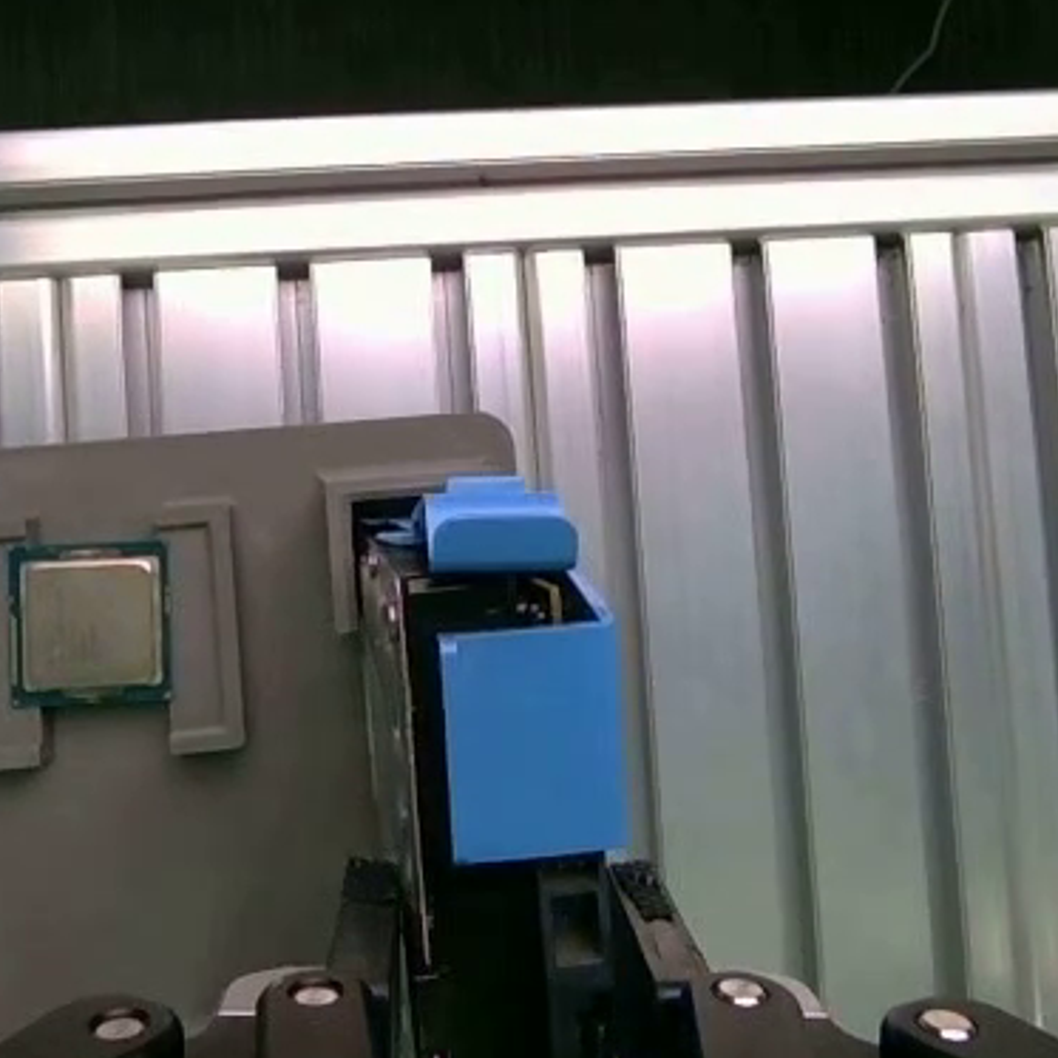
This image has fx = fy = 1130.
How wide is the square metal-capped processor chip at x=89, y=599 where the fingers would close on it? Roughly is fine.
Roughly 36 millimeters
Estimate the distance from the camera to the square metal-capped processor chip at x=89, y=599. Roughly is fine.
Roughly 260 millimeters
